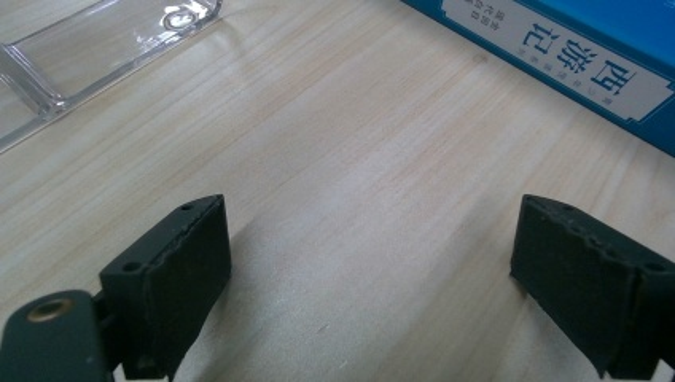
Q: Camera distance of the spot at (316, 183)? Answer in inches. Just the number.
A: 4.5
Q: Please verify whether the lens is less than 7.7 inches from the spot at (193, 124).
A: yes
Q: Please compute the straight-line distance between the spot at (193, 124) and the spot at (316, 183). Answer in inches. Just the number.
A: 2.0
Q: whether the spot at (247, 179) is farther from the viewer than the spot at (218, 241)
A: yes
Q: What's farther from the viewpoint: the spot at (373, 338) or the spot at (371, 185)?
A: spot at (371, 185)
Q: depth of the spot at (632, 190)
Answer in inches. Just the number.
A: 4.5
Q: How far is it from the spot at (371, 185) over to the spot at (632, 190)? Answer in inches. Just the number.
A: 3.5
